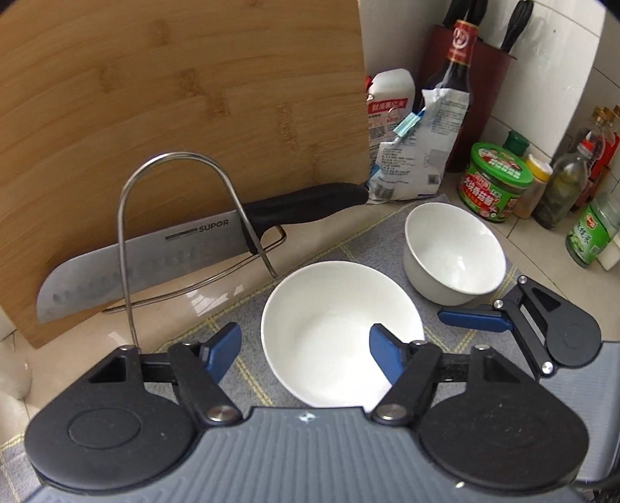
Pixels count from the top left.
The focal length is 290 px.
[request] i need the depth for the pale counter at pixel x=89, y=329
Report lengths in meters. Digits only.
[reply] 0.213
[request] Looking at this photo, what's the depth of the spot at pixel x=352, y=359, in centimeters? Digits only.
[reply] 22.3
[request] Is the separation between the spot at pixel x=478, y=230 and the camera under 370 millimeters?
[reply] Yes
